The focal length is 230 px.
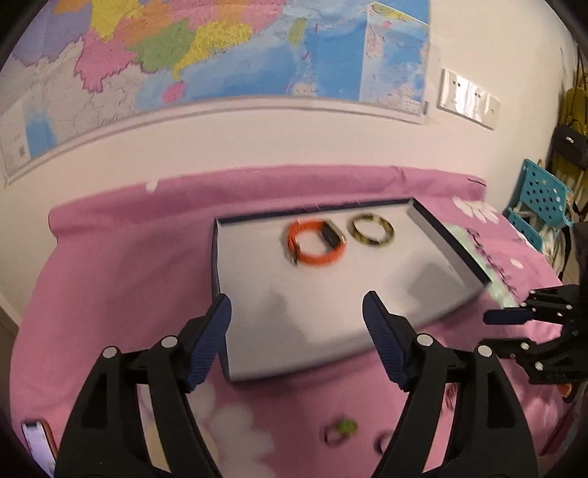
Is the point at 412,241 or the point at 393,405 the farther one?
the point at 412,241

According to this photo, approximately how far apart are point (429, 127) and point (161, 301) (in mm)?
512

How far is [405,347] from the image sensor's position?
0.227 feet

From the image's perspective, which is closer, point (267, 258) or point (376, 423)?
point (376, 423)

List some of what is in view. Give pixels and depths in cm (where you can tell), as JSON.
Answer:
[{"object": "phone", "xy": [37, 445]}, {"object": "shallow navy-rimmed tray", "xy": [217, 265]}, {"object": "map", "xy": [221, 55], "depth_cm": 21.6}, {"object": "tortoiseshell bangle", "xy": [371, 230]}, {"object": "teal perforated basket", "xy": [537, 199]}, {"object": "orange watch", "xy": [316, 243], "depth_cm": 27.0}]

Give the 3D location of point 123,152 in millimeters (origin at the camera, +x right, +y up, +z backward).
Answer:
(-269, 132, -258)

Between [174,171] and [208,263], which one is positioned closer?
[208,263]

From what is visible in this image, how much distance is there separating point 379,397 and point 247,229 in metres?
0.230

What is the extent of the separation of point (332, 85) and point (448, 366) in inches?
13.77

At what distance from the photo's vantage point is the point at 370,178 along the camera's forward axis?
37.3 cm

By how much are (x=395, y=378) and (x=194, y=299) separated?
0.629ft

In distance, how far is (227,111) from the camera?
0.274 m

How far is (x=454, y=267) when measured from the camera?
25.0 cm

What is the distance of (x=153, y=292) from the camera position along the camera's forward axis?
7.78 inches

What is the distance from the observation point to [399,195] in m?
0.400

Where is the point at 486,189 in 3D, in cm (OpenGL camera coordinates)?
(58.0, 14.6, -49.3)

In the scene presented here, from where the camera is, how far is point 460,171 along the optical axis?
437 millimetres

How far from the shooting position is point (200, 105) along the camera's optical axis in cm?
25.6
